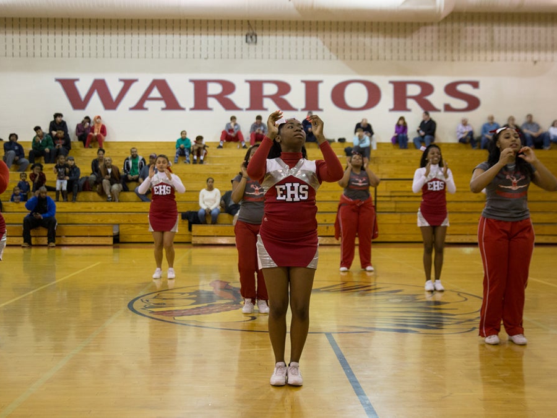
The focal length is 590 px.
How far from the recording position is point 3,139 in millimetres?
20665

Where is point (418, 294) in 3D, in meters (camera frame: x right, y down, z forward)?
(1.94, 1.18, 8.11)

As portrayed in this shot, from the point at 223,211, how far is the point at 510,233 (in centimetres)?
1206

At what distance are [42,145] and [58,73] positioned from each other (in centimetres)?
299

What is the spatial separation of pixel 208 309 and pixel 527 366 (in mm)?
3732

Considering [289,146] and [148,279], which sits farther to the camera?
[148,279]

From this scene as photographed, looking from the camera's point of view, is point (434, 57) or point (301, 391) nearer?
point (301, 391)

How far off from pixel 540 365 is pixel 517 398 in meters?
0.97

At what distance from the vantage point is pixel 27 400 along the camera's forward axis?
3902mm

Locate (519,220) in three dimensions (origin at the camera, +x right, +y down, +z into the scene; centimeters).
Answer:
(220, 11, 533)

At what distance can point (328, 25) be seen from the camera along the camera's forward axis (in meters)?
20.6

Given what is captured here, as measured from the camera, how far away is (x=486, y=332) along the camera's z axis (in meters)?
5.49

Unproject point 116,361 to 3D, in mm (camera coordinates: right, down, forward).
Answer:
(-1329, 1256, 4855)

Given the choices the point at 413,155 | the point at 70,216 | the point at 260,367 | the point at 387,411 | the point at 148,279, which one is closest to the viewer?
the point at 387,411

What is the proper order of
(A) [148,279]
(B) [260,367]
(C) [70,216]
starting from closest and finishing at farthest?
1. (B) [260,367]
2. (A) [148,279]
3. (C) [70,216]

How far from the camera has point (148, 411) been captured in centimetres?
374

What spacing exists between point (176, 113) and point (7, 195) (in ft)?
20.3

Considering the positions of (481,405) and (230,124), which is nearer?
(481,405)

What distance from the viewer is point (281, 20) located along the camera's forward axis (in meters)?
20.6

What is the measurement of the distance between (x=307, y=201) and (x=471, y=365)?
1958 mm

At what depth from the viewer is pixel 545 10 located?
752 inches

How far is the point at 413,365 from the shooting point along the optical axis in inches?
187

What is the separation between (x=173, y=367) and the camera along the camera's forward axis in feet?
15.5
